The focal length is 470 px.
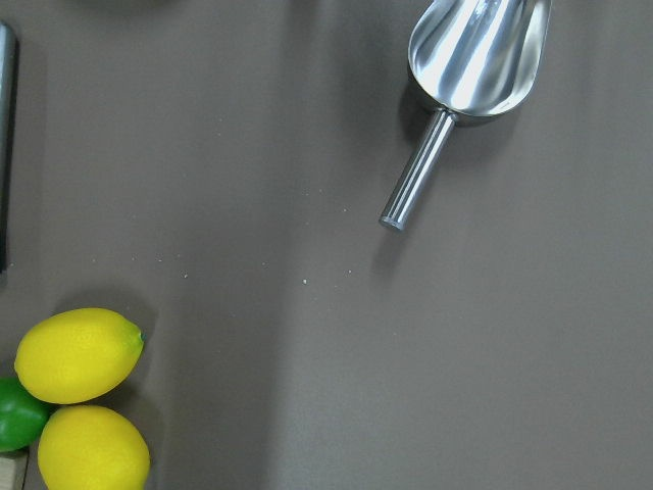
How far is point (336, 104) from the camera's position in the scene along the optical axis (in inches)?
15.25

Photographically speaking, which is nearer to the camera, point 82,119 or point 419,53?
point 419,53

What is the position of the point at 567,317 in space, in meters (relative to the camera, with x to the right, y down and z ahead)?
(0.193, 0.060, 0.377)

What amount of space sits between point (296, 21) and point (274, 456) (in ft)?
1.170

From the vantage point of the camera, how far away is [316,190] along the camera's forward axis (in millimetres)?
385

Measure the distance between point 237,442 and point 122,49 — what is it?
0.338 meters

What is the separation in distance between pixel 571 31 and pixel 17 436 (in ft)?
1.751

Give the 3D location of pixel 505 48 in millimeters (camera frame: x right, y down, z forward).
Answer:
(138, -151, 363)

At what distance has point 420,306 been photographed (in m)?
0.380

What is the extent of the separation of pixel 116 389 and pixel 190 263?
0.389 ft

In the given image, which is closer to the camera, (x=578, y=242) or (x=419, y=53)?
(x=419, y=53)

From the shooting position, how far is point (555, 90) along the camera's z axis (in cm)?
38.3

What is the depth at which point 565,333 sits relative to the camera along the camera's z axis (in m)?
0.377

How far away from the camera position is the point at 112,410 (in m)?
0.360

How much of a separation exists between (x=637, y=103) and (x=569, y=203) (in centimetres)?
9.9

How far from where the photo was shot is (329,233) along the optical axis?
1.259 feet

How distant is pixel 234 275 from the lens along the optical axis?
0.385 metres

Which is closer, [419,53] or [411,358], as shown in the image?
[419,53]

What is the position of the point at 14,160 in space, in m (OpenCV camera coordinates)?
(-0.261, -0.069, 0.392)

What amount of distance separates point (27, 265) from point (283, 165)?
22.8 centimetres

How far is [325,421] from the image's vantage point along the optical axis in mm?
379
